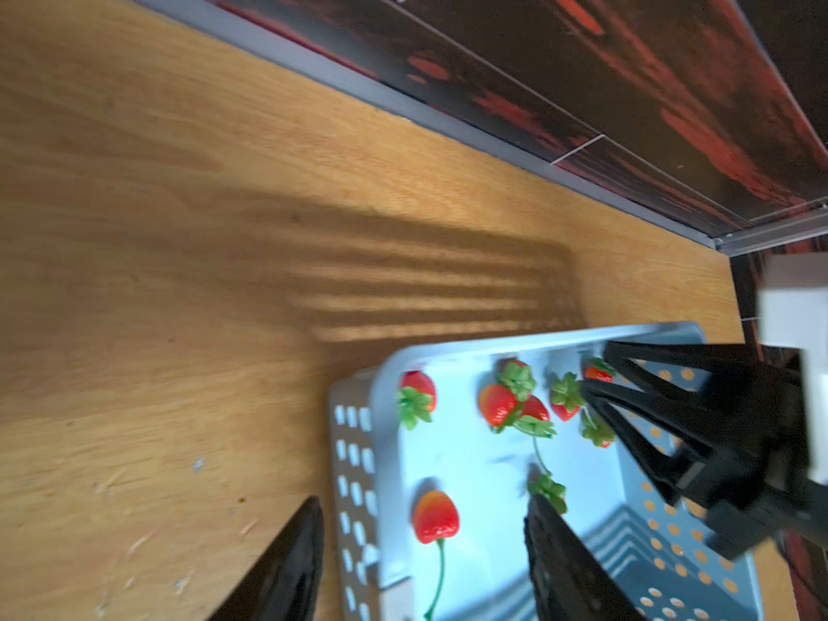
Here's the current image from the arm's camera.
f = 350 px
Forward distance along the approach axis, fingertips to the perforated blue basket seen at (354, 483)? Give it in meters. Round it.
Roughly 0.05 meters.
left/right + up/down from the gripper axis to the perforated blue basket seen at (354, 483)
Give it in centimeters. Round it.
Left by 3 centimeters, then down by 5 centimeters.
